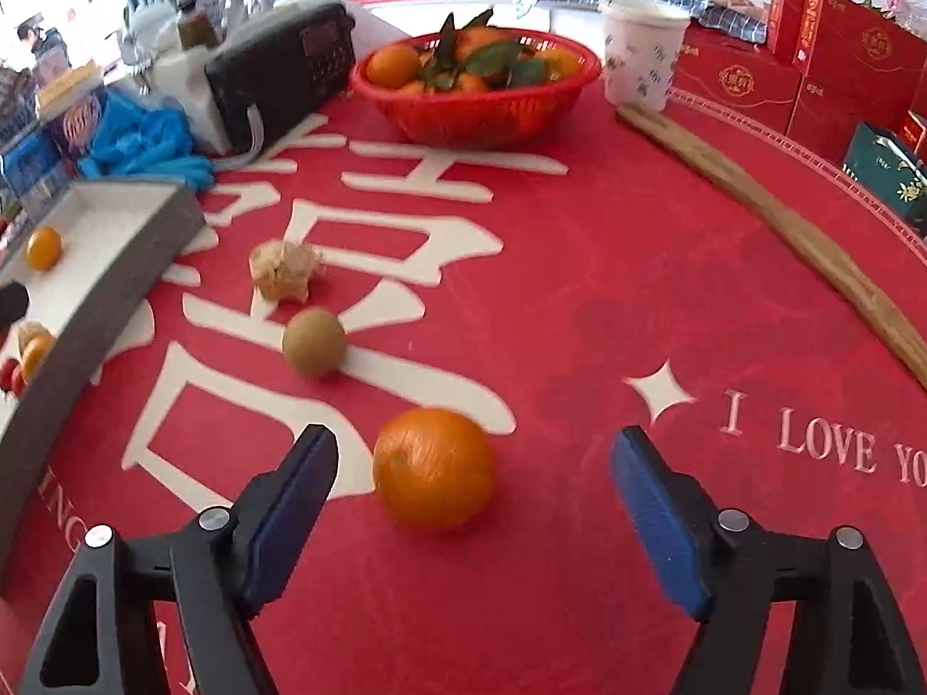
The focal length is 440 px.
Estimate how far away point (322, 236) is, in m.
0.23
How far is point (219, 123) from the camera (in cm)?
27.8
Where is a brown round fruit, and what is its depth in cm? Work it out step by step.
Location: (313, 342)
Opposite edges: (299, 311), (331, 375)
Apparent span = sqrt((331 - 299)**2 + (375 - 311)**2) = 72 px
Actual span ~ 2.7 cm
Depth = focal length * actual span / apparent span = 440 * 2.7 / 72 = 16.5 cm
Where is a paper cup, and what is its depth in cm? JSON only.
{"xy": [642, 57], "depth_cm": 26.0}
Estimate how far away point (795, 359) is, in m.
0.15
